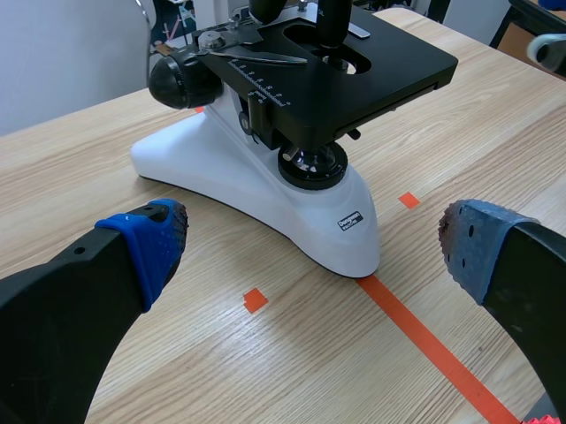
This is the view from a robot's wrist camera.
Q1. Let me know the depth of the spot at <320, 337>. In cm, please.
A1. The camera is 30.4 cm from the spot at <320, 337>.

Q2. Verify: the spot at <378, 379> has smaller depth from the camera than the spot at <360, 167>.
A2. yes

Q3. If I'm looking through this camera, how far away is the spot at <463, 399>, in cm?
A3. The depth is 27.6 cm.

